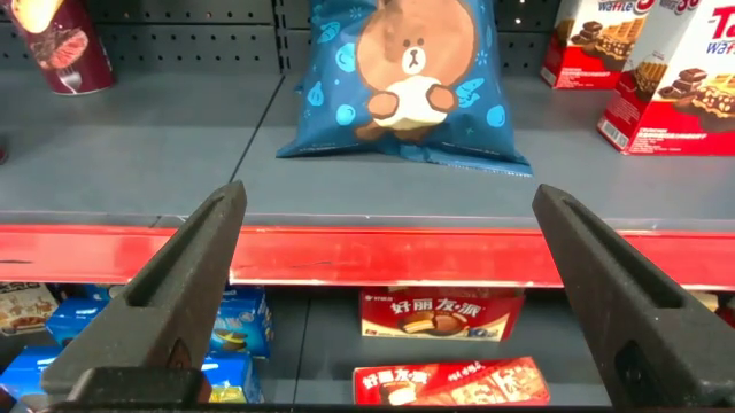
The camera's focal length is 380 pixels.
From the viewpoint of this photo, the point at (326, 161) is 318 mm away.
From the viewpoint of this photo, the bear-printed bag at (402, 75) is 269 mm away.
From the viewpoint of this photo, the point at (467, 251) is 258 mm away.
From the viewpoint of this photo, the point at (392, 340) is 649 mm away.
